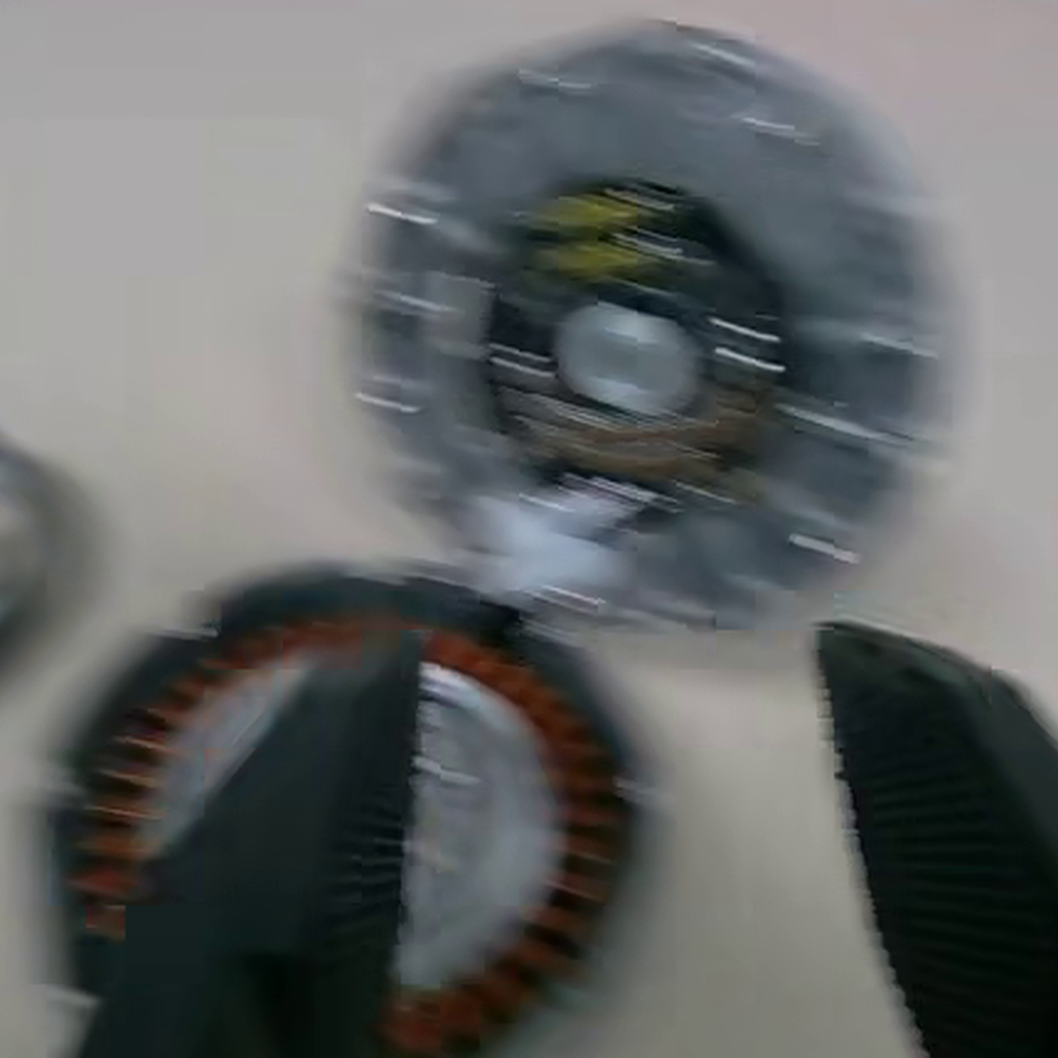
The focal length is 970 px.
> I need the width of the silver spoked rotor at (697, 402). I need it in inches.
3.4 inches
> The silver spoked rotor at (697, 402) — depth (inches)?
5.8 inches
